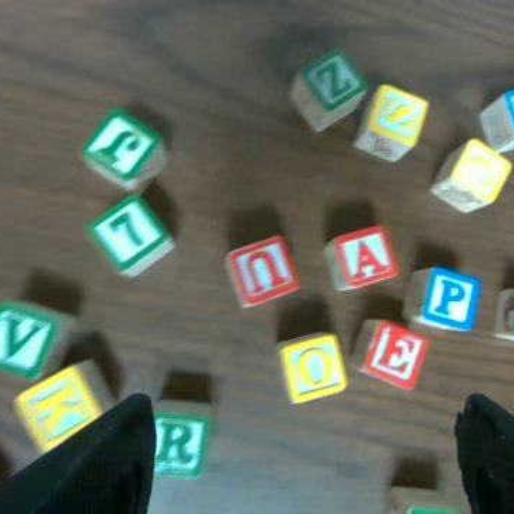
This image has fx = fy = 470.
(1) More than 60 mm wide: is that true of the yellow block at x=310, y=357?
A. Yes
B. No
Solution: B
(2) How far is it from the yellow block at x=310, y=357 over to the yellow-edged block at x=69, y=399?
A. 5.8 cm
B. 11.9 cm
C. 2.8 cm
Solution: B
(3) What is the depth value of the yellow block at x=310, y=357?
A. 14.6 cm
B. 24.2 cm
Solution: B
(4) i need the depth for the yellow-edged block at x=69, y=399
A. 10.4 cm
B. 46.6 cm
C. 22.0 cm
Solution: C
